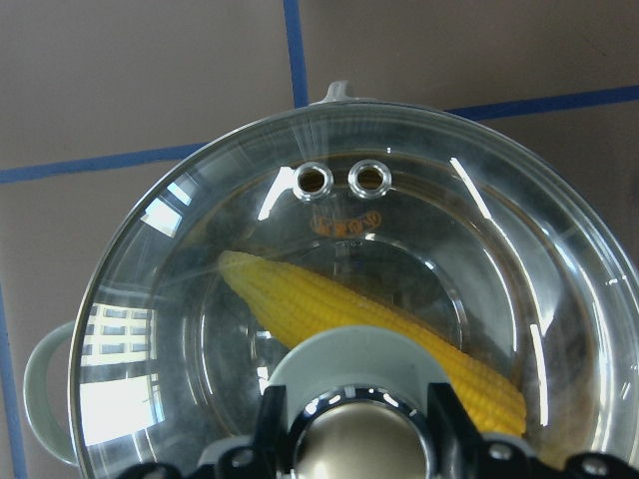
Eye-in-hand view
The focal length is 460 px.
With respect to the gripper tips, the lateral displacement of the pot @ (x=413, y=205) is 0.04 m to the right.
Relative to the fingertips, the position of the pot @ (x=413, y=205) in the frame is higher.
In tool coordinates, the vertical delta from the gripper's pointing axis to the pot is 0.07 m up.
